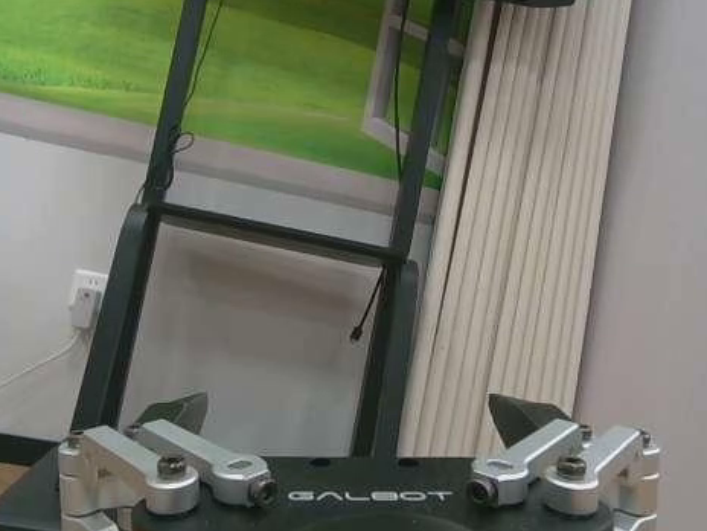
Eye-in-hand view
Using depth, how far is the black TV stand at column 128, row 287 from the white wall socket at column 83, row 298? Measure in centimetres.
approx. 26.5 centimetres

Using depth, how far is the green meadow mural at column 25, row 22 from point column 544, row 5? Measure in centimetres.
approx. 109.6 centimetres

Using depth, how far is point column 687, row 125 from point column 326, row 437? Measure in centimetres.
approx. 99.0 centimetres

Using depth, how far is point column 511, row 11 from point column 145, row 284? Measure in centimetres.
approx. 98.7 centimetres

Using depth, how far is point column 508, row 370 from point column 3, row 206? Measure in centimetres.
approx. 113.3 centimetres

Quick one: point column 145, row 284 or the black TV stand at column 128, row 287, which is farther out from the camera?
point column 145, row 284

